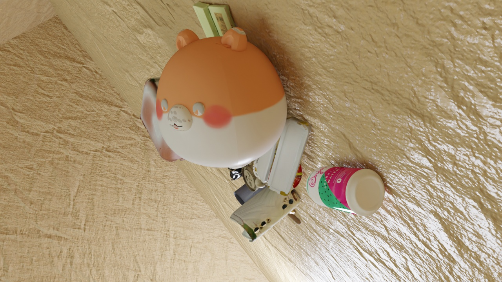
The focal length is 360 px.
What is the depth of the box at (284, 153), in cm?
84.5
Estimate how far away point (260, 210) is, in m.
1.078
